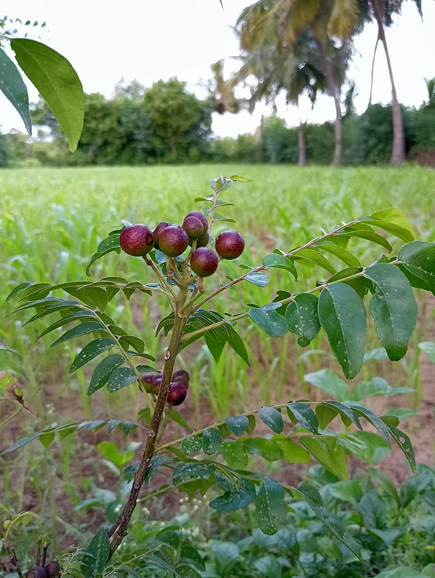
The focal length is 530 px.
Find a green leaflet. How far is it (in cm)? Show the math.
Position in the image: (392, 308)
Edges: (385, 263), (400, 357)
Span in the image = sqrt((400 - 385)^2 + (357 - 263)^2) = 95 px
Actual span ≈ 3.5 cm
Depth = focal length * actual span / span in the image = 530 * 3.5 / 95 = 19.5 cm
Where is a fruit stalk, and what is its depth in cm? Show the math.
Position in the image: (154, 426)
Edges: (110, 555), (186, 287)
Span in the image = sqrt((186 - 110)^2 + (555 - 287)^2) = 279 px
Actual span ≈ 11.8 cm
Depth = focal length * actual span / span in the image = 530 * 11.8 / 279 = 22.4 cm
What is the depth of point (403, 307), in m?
0.193
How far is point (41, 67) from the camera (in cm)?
16.7
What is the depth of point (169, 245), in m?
0.195
